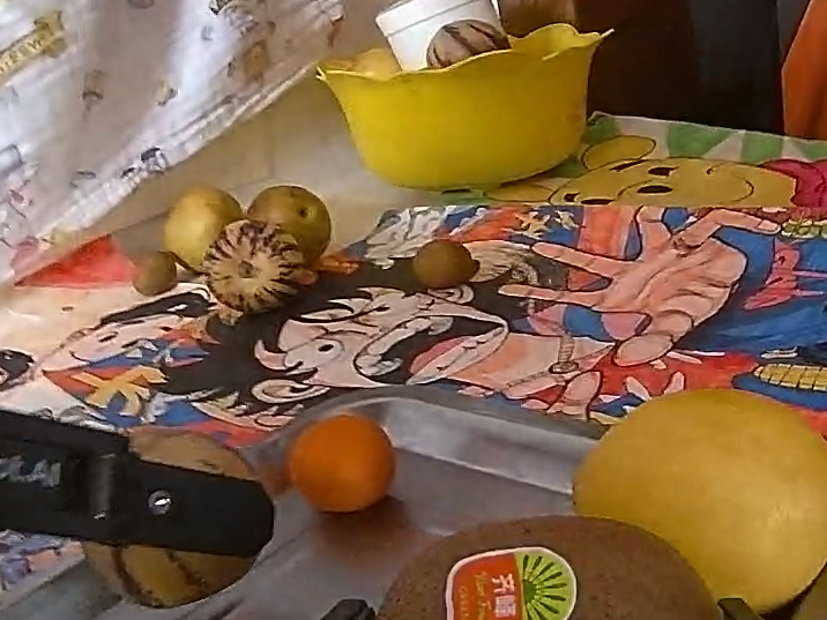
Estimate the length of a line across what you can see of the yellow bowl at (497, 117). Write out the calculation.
Real size ~ 16.7 cm
Opposite edges: (350, 130), (585, 96)
Apparent size = sqrt((585 - 350)**2 + (130 - 96)**2) = 237 px
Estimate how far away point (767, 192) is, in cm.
53.3
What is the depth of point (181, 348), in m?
0.405
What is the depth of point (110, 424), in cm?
33.2
